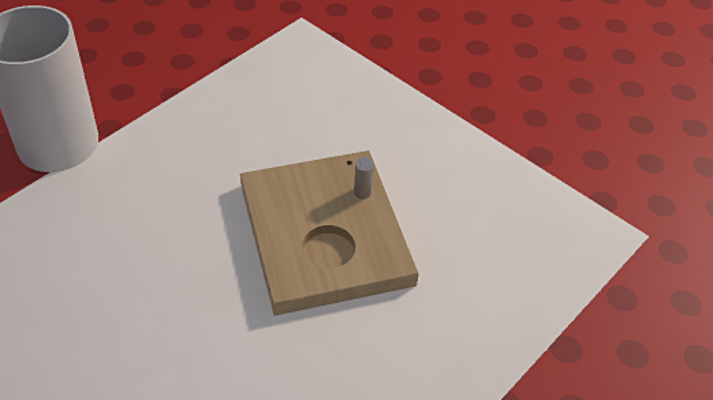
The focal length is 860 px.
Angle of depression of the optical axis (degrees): 50
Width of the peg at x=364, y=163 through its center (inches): 0.5
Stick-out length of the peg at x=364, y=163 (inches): 1.2
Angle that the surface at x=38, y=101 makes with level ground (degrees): 90
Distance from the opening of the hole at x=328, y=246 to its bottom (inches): 0.4
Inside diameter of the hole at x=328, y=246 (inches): 1.4
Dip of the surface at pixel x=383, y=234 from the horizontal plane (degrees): 0
